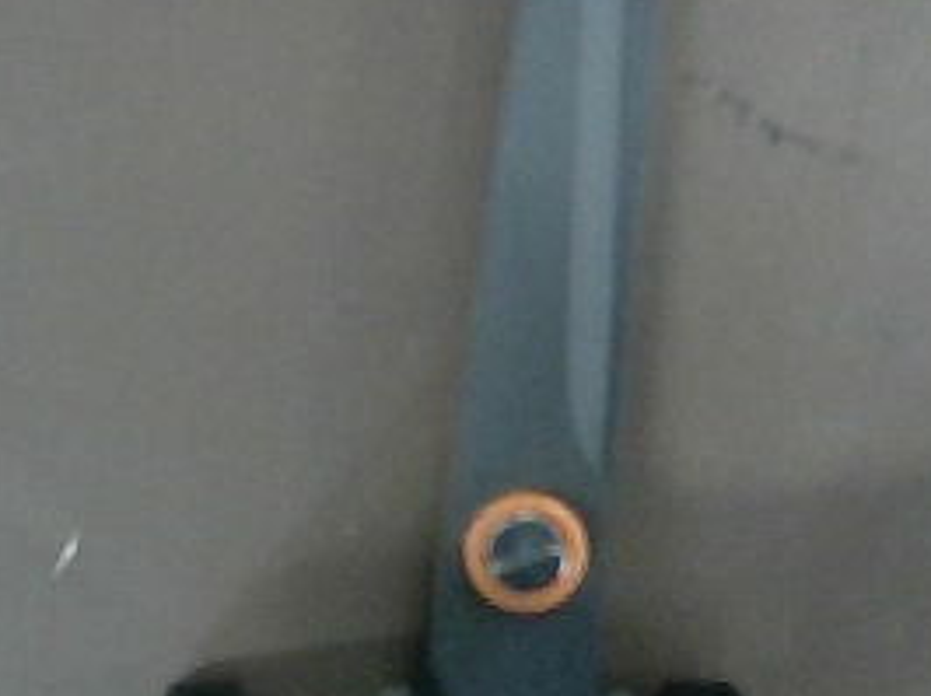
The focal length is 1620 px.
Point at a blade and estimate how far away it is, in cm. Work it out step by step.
Pixel: (512, 680)
Endpoints: (492, 179), (635, 192)
Apparent size = sqrt((635 - 492)^2 + (192 - 179)^2) = 144 px
Real size: about 1.2 cm
Depth = focal length * real size / apparent size = 1620 * 1.2 / 144 = 13.5 cm
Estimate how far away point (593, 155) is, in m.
0.140
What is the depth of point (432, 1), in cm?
13.7
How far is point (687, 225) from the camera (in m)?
0.140
